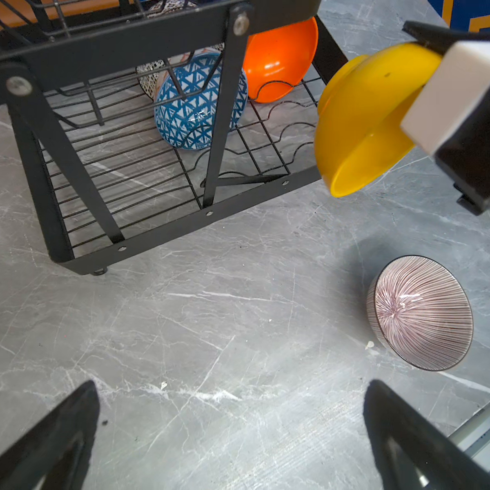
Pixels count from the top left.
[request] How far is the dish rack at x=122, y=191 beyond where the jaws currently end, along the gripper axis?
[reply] 0.276 m or so.
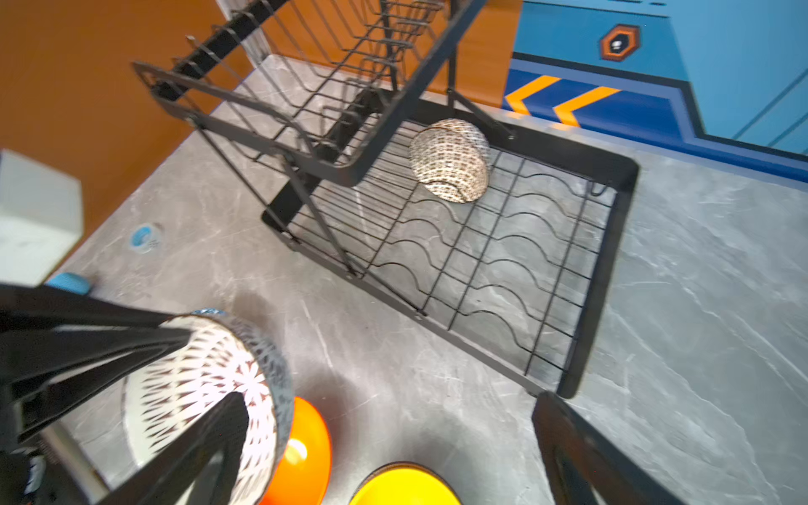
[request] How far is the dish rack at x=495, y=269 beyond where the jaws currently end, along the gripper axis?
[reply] 0.260 m or so.
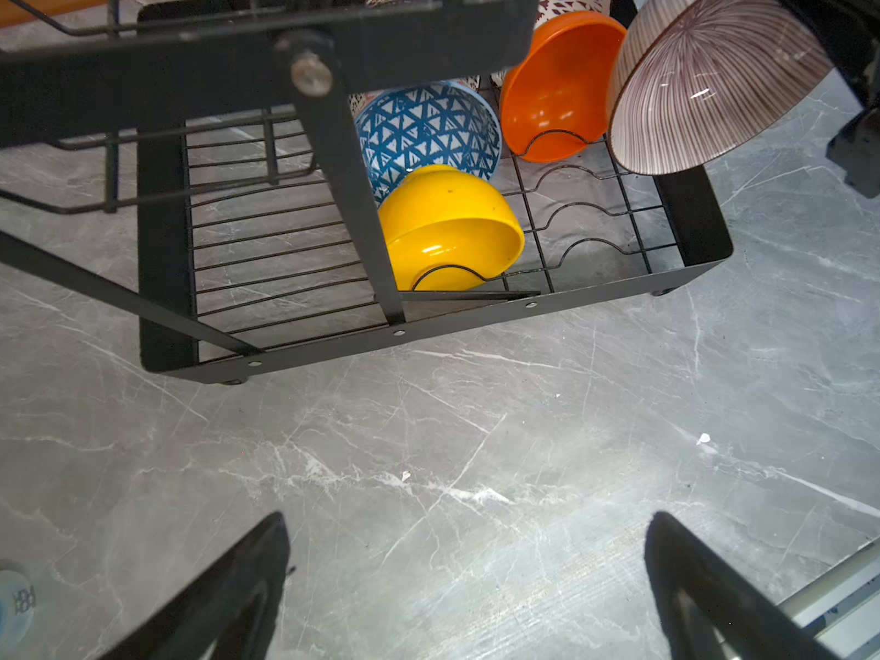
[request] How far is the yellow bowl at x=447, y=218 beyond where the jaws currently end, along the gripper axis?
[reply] 0.152 m or so.
